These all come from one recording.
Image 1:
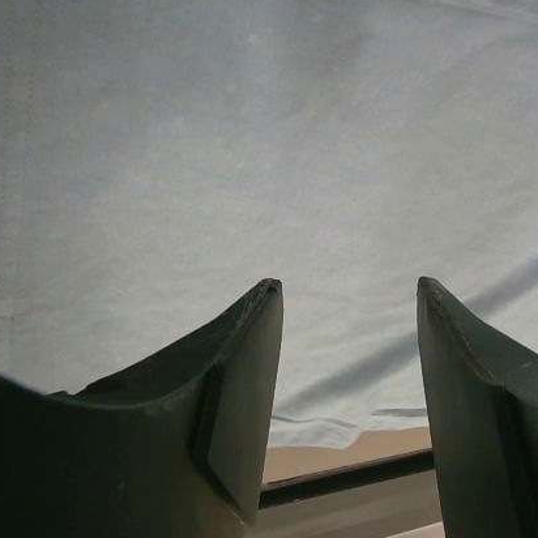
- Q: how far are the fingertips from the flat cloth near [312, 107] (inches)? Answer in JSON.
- {"result_in": 3.5}
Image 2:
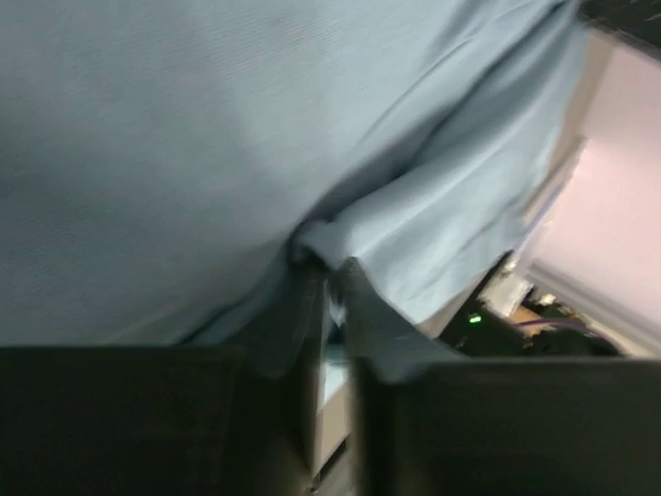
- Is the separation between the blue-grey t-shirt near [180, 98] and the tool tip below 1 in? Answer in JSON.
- {"result": false}
